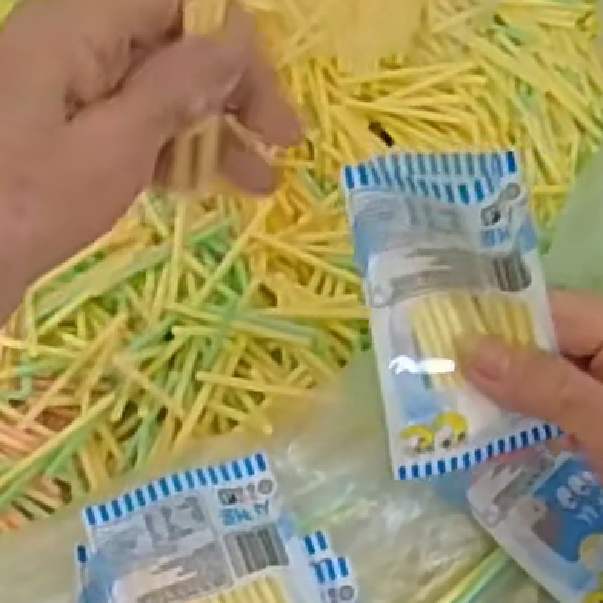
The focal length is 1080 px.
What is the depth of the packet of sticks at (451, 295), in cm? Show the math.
Edges: (424, 153), (480, 465)
Real span ≈ 9.7 cm
Apparent span = √((480 - 424)² + (465 - 153)²) = 317 px
Depth = focal length · real span / apparent span = 1080 · 9.7 / 317 = 33.0 cm
